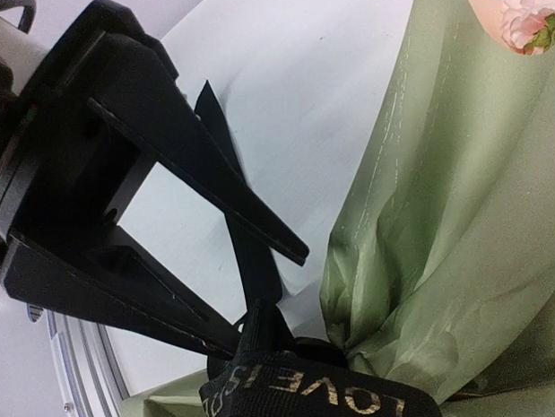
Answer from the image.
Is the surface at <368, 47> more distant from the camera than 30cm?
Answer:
No
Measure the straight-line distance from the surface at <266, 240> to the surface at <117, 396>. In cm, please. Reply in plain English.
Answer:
A straight line from the surface at <266, 240> to the surface at <117, 396> would be 21.8cm long.
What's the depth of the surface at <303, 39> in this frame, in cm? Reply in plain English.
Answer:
The depth of the surface at <303, 39> is 26.3cm.
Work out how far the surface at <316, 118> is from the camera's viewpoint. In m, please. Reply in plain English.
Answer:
The surface at <316, 118> lies at roughly 0.215m from the camera.
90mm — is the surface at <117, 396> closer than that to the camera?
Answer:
No
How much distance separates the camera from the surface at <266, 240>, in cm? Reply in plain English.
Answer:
In camera coordinates, the surface at <266, 240> has a depth of 9.0cm.
